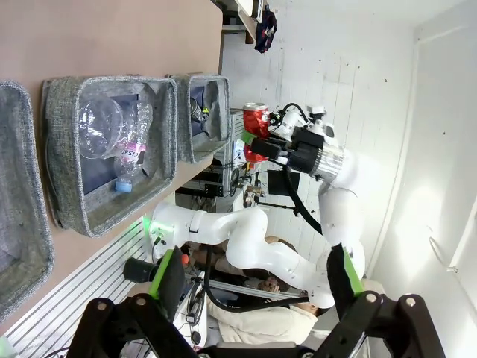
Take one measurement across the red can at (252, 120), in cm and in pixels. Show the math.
Actual span ≈ 5.1 cm
Edge pixels: (244, 121), (268, 119)
Span in pixels = √((268 - 244)² + (121 - 119)²) = 24 px
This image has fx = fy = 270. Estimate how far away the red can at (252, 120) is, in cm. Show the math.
Distance = focal length × actual span / span in pixels = 270 × 5.1 / 24 = 57.4 cm
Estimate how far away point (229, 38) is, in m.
3.308
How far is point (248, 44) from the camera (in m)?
3.238
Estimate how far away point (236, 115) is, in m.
2.044
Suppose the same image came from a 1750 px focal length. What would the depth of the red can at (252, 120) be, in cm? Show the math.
Distance = focal length × actual span / span in pixels = 1750 × 5.1 / 24 = 371.9 cm
